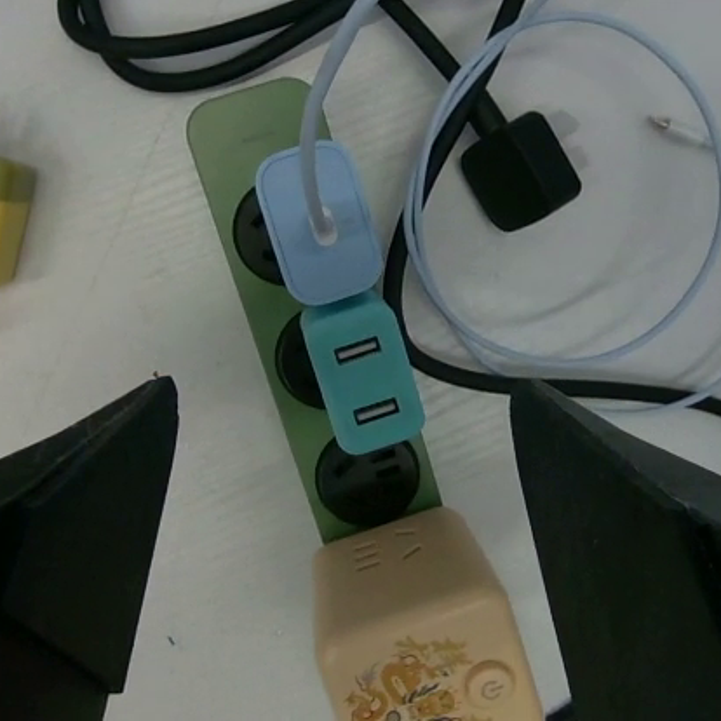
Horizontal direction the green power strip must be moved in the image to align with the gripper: right.
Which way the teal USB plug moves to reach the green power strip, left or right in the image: left.
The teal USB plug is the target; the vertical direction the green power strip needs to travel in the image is down.
